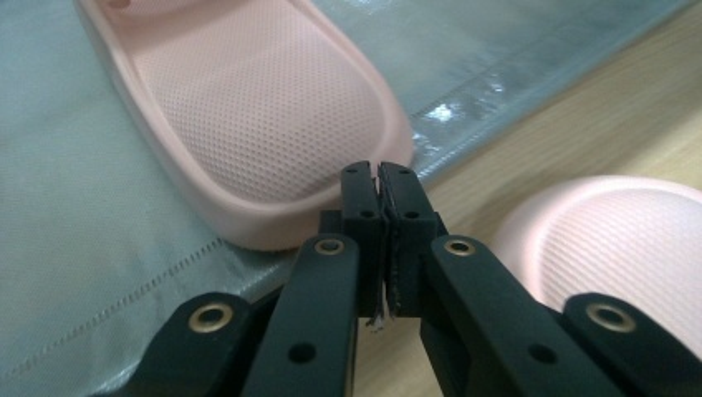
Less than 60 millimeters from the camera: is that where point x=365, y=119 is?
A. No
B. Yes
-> A
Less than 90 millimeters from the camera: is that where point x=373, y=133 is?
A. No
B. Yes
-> A
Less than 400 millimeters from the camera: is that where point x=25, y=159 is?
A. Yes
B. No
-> A
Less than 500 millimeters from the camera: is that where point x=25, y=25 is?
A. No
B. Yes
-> B
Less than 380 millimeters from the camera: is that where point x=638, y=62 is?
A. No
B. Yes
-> B
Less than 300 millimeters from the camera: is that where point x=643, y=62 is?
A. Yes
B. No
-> A
